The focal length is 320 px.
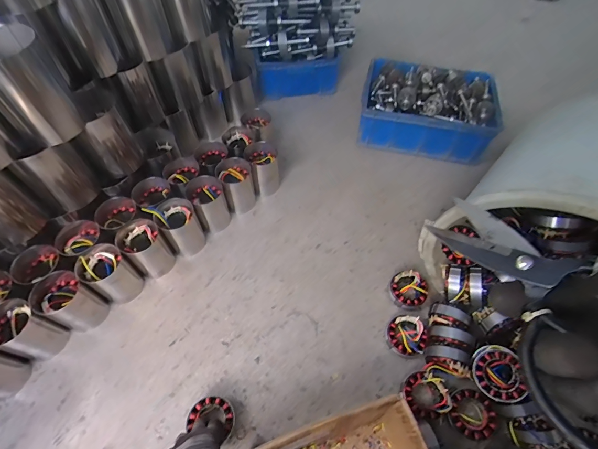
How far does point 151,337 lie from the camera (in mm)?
711

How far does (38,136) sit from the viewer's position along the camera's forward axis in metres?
0.594

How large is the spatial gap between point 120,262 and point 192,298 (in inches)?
6.84

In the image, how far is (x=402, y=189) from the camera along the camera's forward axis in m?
0.926

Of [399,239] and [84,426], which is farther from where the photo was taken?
[399,239]

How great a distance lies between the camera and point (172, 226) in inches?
30.86

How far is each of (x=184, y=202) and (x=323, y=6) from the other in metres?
0.693

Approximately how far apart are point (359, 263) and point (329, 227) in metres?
0.136

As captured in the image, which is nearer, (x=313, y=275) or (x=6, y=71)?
(x=6, y=71)

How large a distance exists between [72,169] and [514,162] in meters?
0.982

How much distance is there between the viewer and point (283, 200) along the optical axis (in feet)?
2.982

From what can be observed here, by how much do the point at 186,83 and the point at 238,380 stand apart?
0.754 meters

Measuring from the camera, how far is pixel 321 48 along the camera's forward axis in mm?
1002

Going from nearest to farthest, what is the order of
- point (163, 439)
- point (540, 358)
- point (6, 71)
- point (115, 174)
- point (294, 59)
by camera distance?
point (540, 358)
point (6, 71)
point (163, 439)
point (115, 174)
point (294, 59)

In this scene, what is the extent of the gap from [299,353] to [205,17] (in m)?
0.828

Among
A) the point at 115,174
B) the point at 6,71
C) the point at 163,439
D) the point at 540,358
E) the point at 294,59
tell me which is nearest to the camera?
the point at 540,358

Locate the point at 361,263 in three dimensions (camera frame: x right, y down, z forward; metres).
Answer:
(0.155, 0.096, 0.796)

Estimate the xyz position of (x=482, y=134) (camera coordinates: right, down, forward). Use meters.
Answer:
(0.489, -0.241, 0.852)

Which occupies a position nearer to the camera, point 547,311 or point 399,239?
point 547,311

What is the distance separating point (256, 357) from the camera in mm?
679

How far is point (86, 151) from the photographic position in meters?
0.691

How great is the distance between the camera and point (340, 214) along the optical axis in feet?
2.903

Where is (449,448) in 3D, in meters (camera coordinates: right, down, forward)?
(0.278, 0.412, 0.591)
